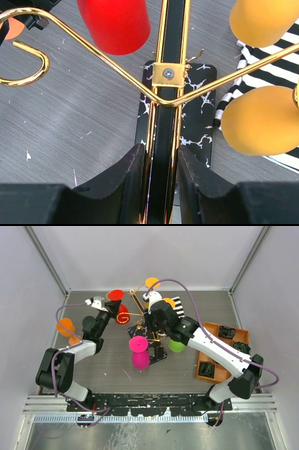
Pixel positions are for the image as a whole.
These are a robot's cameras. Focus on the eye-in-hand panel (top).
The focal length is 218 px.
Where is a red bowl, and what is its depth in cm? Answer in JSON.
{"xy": [113, 15], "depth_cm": 22.5}
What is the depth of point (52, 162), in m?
0.418
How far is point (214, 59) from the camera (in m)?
0.431
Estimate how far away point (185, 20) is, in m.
0.145
